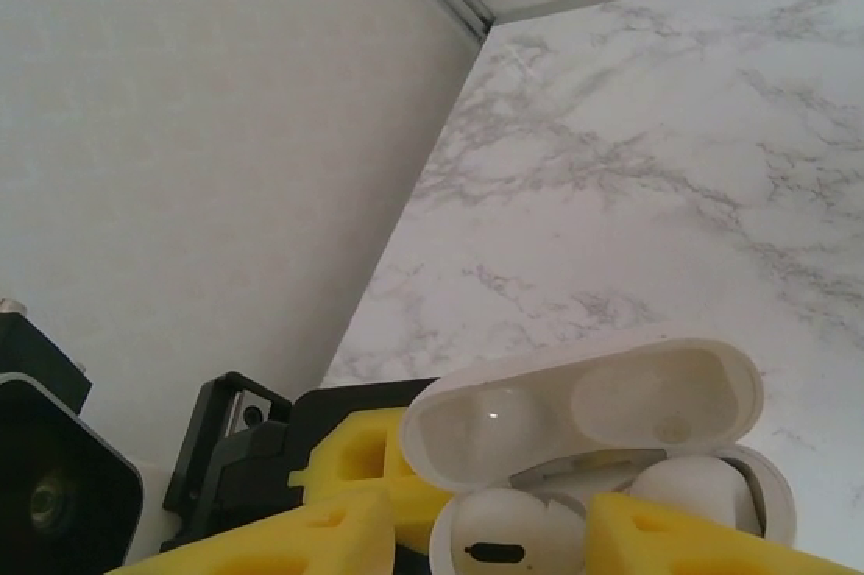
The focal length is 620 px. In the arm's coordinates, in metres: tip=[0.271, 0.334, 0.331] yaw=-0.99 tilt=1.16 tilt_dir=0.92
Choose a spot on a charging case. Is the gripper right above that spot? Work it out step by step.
Charging case: pixel (588, 412)
Where the gripper would land: (502, 521)
Error right in the image ≈ 0.016 m
Error up in the image ≈ 0.015 m
Image right, in the arm's axes = (cos(yaw), sin(yaw)) = (cos(-0.99), sin(-0.99)) = (0.549, -0.836)
Image up, in the arm's axes = (-sin(yaw), cos(yaw)) = (0.836, 0.549)
Move = error right × image right + error up × image up = 0.016 × (0.549, -0.836) + 0.015 × (0.836, 0.549) = (0.021, -0.005) m
New position = tip + move = (0.271, 0.334) + (0.021, -0.005) = (0.292, 0.329) m
Distance to move = √(0.021² + (-0.005)²) = 0.022 m
Lined up (within 0.02 m)? 0.022 ≥ 0.02, so no
